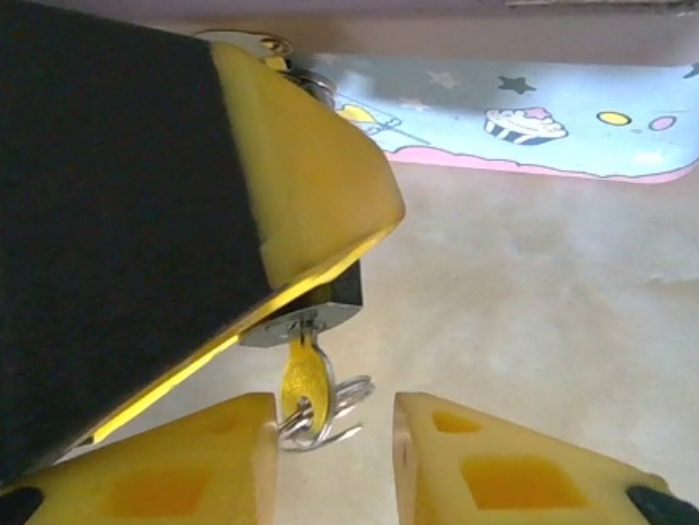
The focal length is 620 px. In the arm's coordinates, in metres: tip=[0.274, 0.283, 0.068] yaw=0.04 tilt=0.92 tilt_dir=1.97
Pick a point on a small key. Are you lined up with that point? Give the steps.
Small key: at (301, 376)
Going straight down, the gripper lands at: (440, 429)
Error right in the picture: about -0.011 m
Error up in the picture: about 0.007 m
Picture right, in the arm's axes = (cos(yaw), sin(yaw)) = (cos(0.04), sin(0.04)) = (0.999, 0.040)
Picture up, in the arm's axes = (-sin(yaw), cos(yaw)) = (-0.040, 0.999)
Move = error right * picture right + error up * picture up = -0.011 * (0.999, 0.040) + 0.007 * (-0.040, 0.999) = (-0.011, 0.007) m
Target = tip + move = (0.274, 0.283) + (-0.011, 0.007) = (0.263, 0.290) m
Length of the move = sqrt((-0.011)^2 + 0.007^2) = 0.013 m
Lined up (within 0.02 m)? 0.013 < 0.02, so yes
